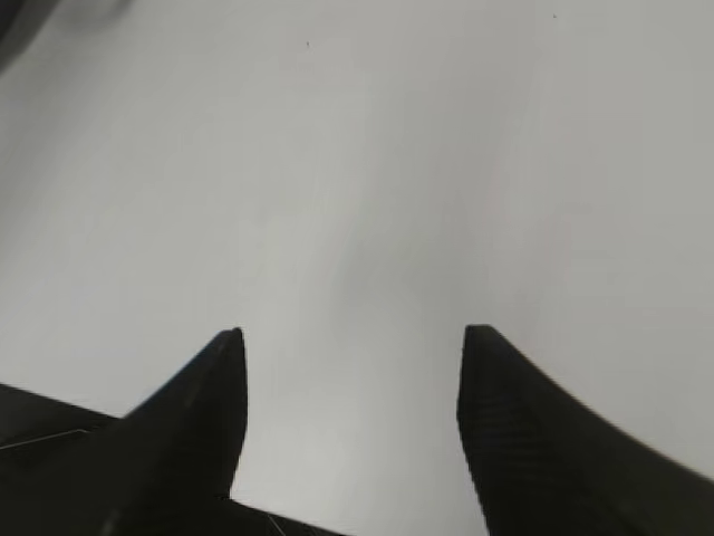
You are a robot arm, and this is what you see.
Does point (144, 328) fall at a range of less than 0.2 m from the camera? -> no
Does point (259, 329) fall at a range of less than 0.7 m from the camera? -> yes
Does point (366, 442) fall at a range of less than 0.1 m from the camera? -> no
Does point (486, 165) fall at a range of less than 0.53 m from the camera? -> yes
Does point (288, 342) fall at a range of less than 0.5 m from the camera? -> yes
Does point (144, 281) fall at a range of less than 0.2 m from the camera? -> no
